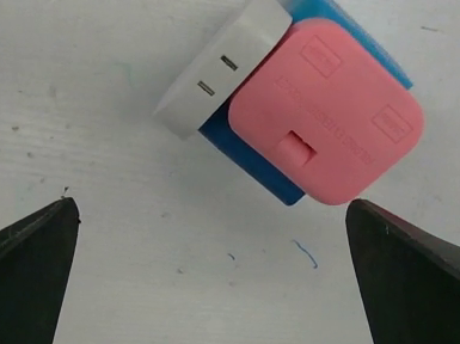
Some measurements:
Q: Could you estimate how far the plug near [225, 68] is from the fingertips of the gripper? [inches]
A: 2.1 in.
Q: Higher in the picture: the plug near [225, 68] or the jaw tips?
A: The plug near [225, 68].
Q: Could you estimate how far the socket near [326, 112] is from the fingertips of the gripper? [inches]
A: 2.4 in.
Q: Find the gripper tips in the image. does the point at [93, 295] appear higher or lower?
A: Lower.
